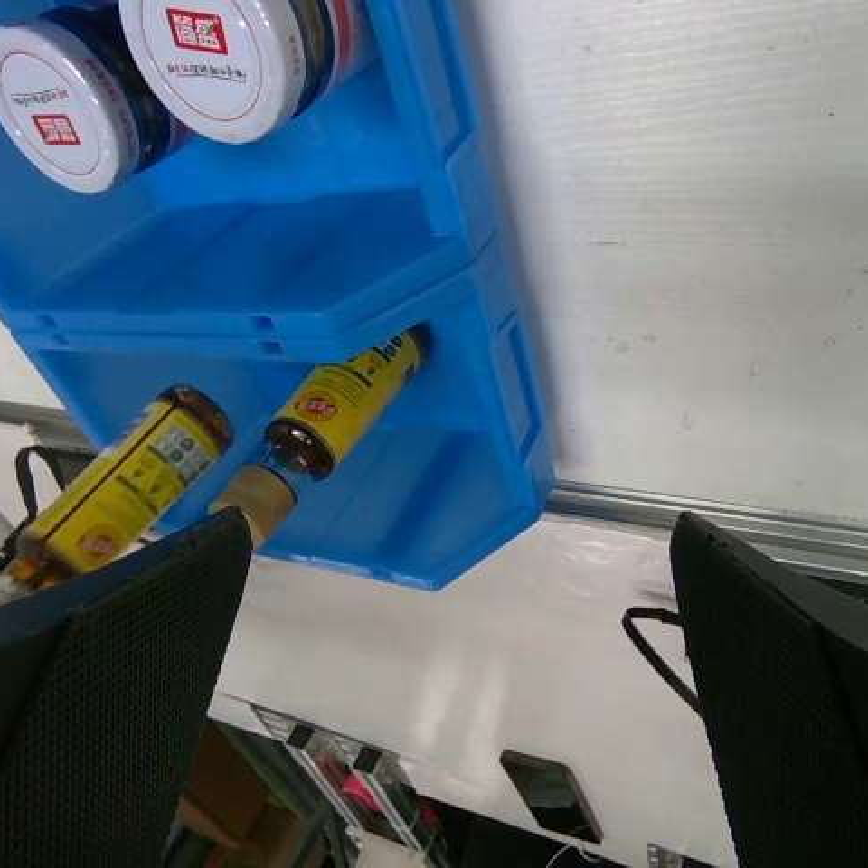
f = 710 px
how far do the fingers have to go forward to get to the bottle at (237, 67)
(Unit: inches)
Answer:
The bottle at (237, 67): 5.8 inches.
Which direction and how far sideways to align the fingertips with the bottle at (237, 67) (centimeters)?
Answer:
Maybe 7.3 centimeters to the left.
